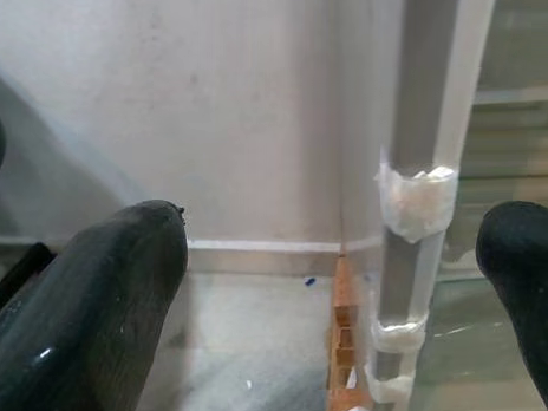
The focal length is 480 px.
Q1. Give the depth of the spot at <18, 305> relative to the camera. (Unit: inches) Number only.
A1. 2.5

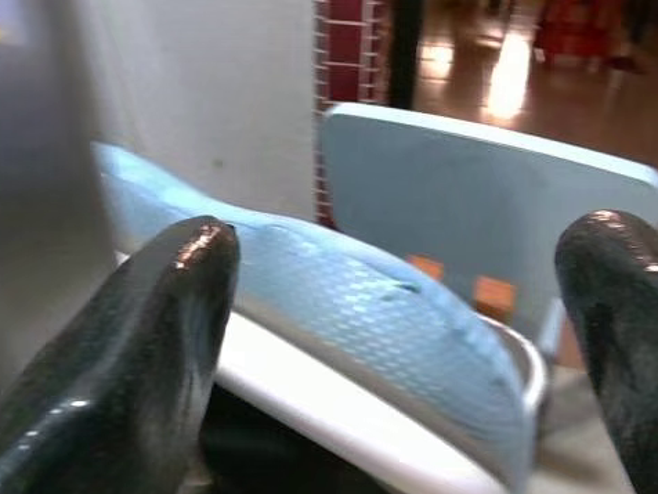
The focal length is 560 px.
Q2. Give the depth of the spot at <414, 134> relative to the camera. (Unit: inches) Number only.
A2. 23.0

